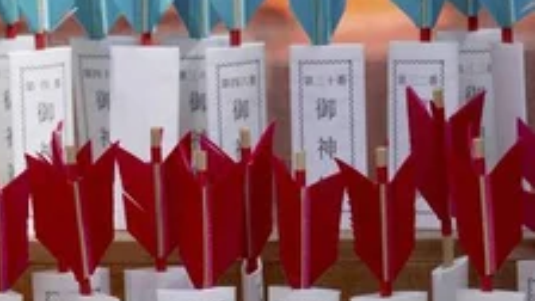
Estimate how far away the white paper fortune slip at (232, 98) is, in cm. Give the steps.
Edge pixels: (232, 43), (234, 156)
True size ≈ 13.0 cm
Size in pixels = √((234 - 232)² + (156 - 43)²) = 113 px
Focal length ≈ 4000 px
Depth = focal length · true size / size in pixels = 4000 · 13.0 / 113 = 460.2 cm
